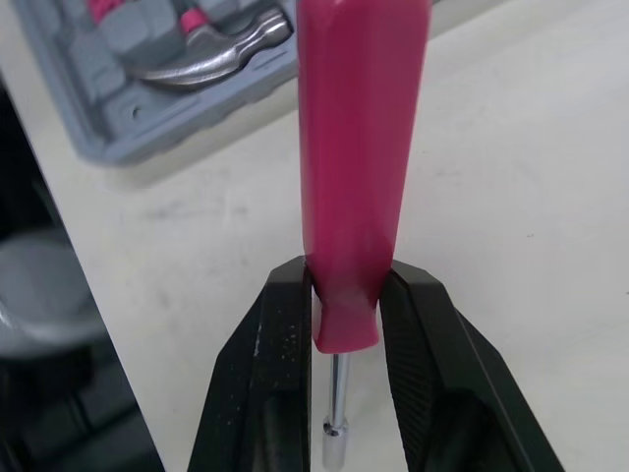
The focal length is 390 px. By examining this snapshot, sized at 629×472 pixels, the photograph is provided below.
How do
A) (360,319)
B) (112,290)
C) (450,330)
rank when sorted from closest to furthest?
(450,330) → (360,319) → (112,290)

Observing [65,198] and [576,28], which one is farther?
[65,198]

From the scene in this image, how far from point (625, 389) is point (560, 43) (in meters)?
0.14

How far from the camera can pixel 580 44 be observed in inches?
6.27

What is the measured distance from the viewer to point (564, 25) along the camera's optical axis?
160 millimetres

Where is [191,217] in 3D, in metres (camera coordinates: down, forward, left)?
(-0.011, 0.185, 0.058)

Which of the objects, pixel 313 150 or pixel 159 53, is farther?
pixel 159 53

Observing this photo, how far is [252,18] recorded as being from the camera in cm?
16.7

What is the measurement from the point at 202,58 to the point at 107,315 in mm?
131

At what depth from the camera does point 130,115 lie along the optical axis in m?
0.18

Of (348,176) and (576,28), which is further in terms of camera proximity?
(576,28)

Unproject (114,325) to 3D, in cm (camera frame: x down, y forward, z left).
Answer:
(4.3, 19.2, 9.8)

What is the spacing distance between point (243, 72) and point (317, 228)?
0.353 feet

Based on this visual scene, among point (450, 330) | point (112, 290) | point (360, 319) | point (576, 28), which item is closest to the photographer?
point (450, 330)

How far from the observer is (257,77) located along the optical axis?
0.515 ft

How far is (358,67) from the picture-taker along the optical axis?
6.1cm

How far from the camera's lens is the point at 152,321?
0.620 feet

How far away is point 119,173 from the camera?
18.9 centimetres

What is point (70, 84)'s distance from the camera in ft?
0.60

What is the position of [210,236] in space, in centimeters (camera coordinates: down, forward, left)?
(-0.2, 18.3, 4.8)

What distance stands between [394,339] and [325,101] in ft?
0.16

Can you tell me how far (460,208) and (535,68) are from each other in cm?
6.8

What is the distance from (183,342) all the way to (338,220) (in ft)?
0.45
